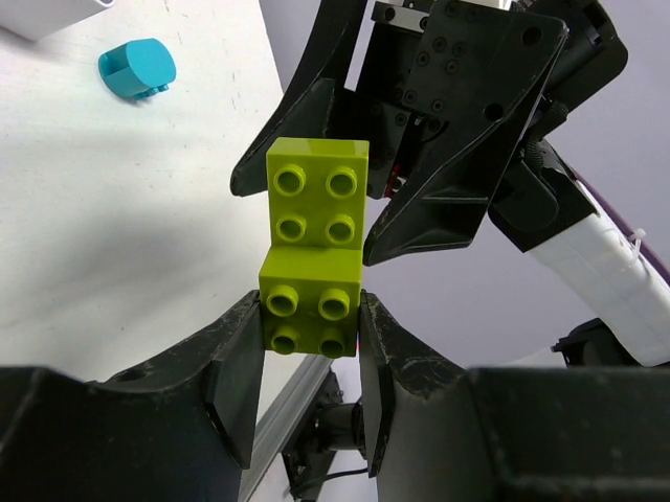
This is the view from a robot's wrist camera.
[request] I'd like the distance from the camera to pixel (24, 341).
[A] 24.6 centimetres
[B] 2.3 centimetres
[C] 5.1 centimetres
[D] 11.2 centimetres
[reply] [A] 24.6 centimetres
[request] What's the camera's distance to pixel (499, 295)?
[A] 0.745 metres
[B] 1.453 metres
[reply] [A] 0.745 metres
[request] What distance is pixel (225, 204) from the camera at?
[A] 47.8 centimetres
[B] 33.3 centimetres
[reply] [A] 47.8 centimetres
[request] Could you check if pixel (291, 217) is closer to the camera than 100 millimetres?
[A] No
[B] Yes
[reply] [A] No
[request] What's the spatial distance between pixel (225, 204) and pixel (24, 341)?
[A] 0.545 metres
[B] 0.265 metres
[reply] [B] 0.265 metres
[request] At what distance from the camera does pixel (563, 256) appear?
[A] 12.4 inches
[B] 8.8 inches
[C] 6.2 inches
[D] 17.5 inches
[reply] [A] 12.4 inches
